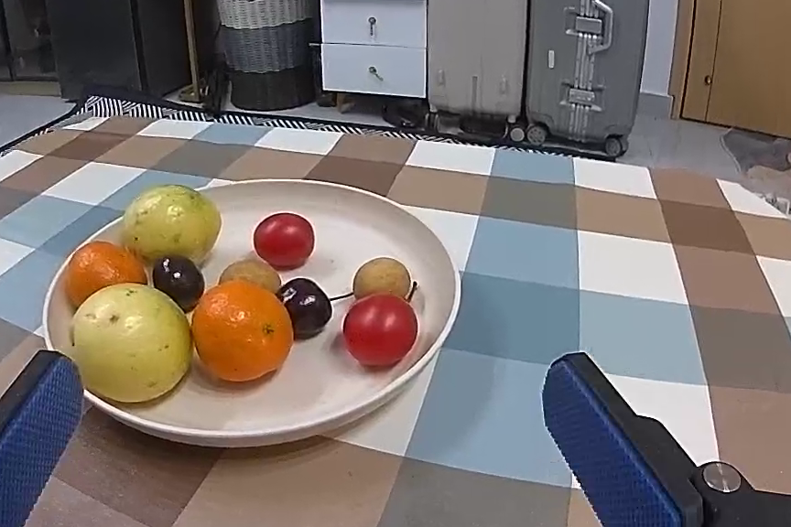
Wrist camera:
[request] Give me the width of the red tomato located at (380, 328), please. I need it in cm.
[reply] About 3.1 centimeters
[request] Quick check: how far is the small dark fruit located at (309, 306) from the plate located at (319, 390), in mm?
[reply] About 38 millimeters
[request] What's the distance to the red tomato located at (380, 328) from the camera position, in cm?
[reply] About 22.2 centimeters
